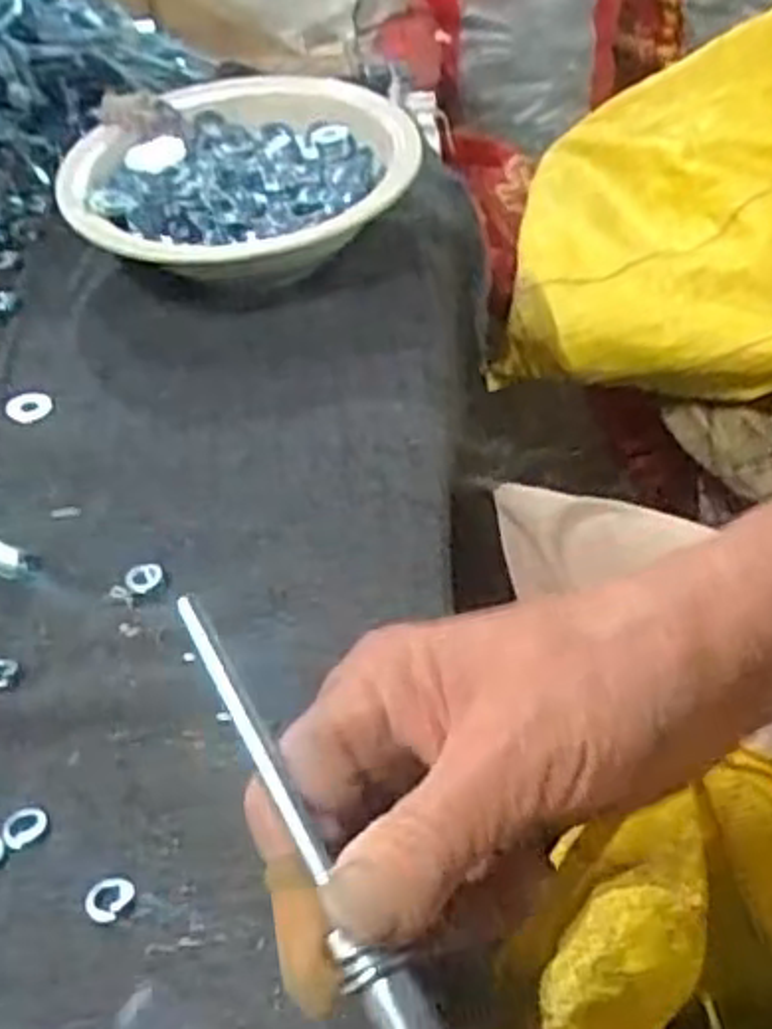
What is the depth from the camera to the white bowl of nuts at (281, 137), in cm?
56.5
